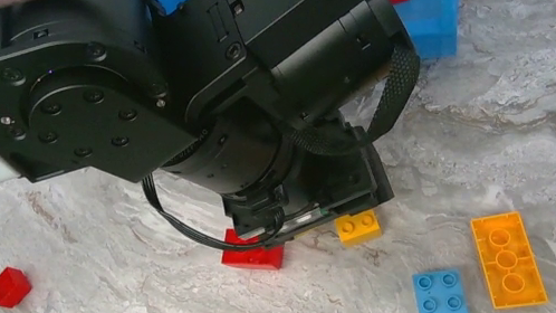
the orange lego at pixel <506, 253> longest dimension ... 6 cm.
foreground pick, the red lego at pixel <9, 288> vs the orange lego at pixel <506, 253> ... The orange lego.
Euclidean the orange lego at pixel <506, 253>–the red lego at pixel <9, 288> ... 47 cm.
